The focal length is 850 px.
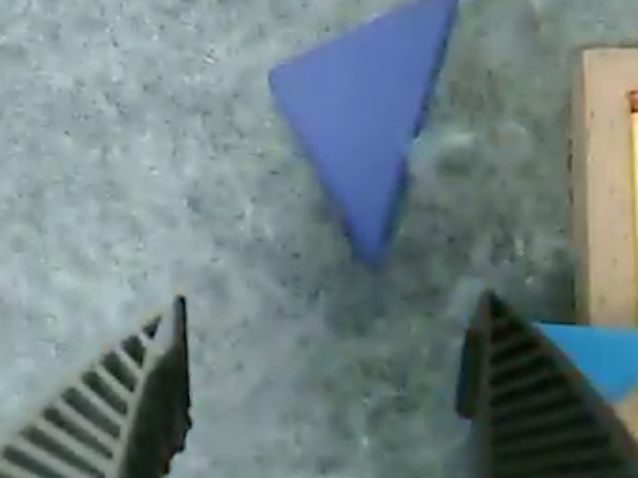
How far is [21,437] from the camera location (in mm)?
95

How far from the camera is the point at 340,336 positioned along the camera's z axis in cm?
18.1

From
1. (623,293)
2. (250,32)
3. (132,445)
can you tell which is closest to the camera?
(132,445)

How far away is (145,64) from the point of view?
0.19 m

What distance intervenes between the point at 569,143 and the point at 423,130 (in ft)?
0.11

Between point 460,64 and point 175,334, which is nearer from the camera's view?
point 175,334

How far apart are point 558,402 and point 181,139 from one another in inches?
4.45

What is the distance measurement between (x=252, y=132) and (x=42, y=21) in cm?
5.7

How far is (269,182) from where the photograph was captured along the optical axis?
0.19 metres

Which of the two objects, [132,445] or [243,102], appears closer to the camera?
[132,445]

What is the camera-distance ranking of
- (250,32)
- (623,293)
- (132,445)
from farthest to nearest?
(250,32), (623,293), (132,445)

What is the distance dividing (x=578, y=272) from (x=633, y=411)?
1.17 inches

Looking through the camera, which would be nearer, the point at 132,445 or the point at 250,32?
the point at 132,445

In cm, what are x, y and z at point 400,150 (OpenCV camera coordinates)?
(1.7, -1.9, 18.0)

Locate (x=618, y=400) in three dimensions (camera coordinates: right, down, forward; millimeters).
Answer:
(59, 32, 171)

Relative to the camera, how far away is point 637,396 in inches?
6.75

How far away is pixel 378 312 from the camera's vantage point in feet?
0.60

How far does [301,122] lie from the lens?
7.20 inches

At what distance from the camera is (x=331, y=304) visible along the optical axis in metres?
0.18

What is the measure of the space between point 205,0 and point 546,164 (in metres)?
0.09

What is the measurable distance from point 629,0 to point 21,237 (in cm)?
14.8

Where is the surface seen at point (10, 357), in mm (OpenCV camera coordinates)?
(-67, 25, 180)

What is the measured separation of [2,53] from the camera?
19.4cm
